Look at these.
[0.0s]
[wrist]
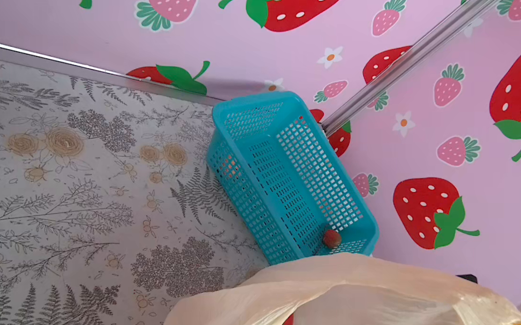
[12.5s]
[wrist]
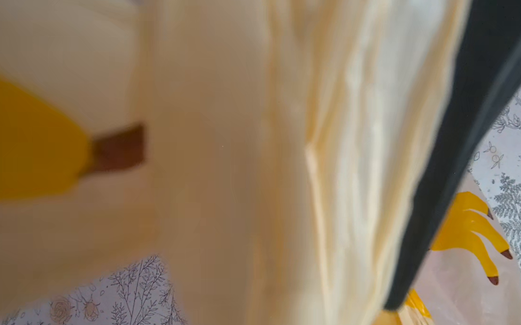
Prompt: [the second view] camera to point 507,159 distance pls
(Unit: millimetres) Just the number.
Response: 276

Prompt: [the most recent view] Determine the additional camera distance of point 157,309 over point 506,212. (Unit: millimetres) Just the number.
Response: 101

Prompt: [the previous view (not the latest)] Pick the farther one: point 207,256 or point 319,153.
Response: point 319,153

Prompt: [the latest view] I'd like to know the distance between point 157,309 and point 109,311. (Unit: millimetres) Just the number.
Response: 59

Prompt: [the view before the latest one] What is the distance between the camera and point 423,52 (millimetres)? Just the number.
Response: 750

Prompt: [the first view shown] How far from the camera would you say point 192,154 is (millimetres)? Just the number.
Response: 600

